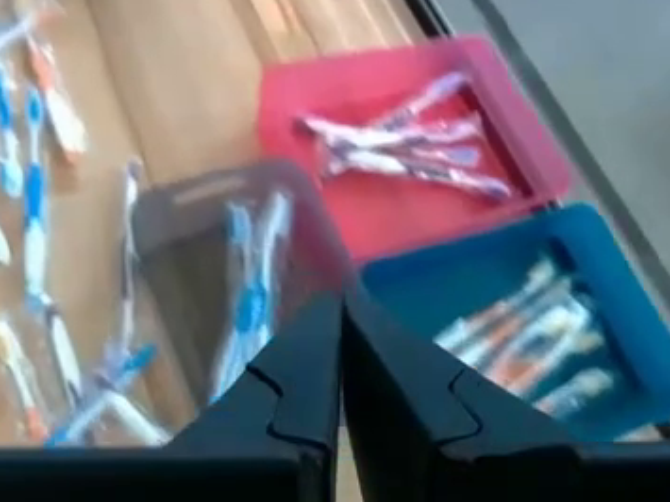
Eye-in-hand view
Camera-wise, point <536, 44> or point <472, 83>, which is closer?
point <472, 83>

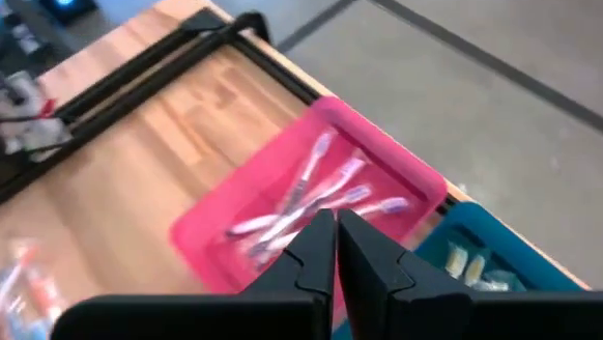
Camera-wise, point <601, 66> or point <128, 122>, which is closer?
point <128, 122>

